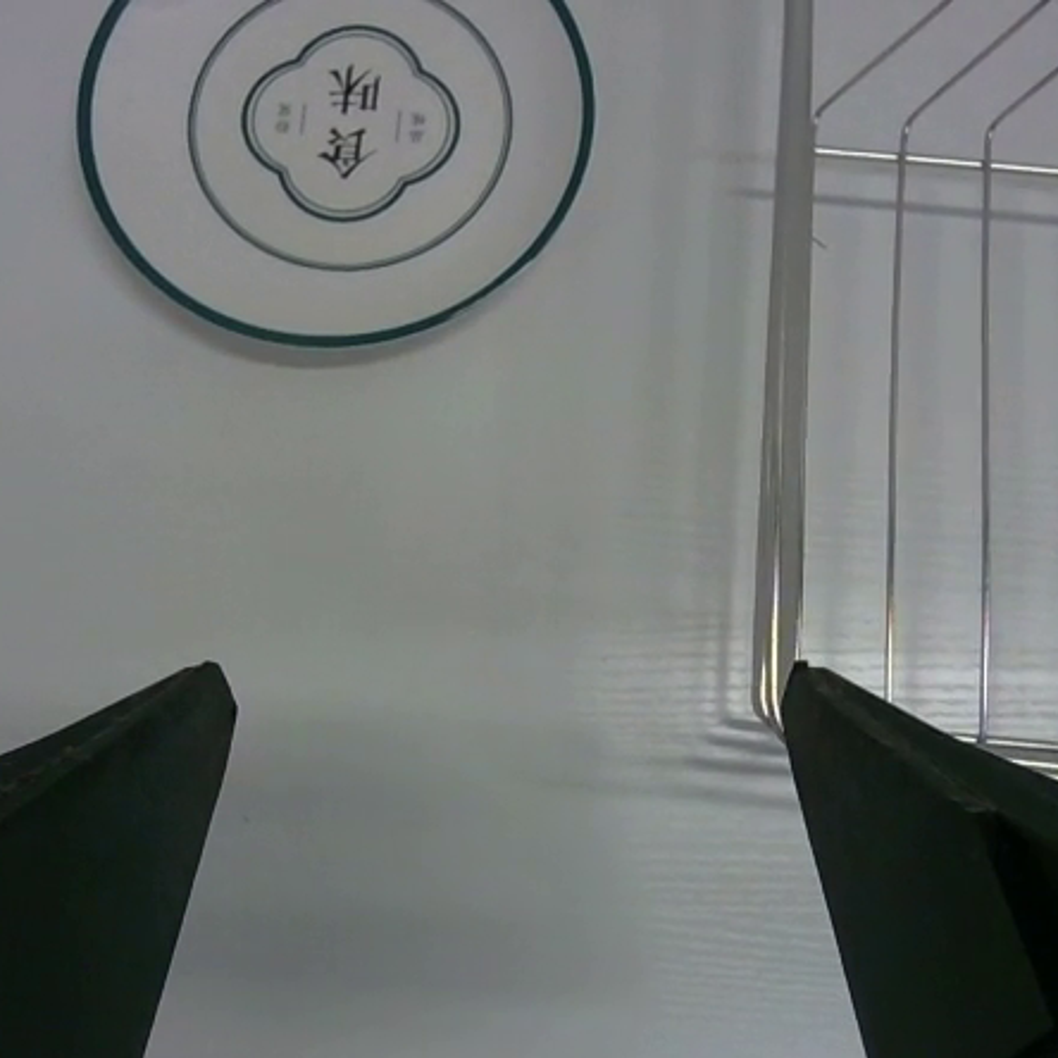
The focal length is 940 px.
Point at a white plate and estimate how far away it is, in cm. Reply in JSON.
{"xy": [327, 172], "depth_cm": 33.6}
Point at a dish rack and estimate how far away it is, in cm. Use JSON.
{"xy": [1030, 489], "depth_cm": 32.1}
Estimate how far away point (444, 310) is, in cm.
32.4
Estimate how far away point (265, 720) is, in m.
0.30
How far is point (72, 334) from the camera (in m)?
0.33
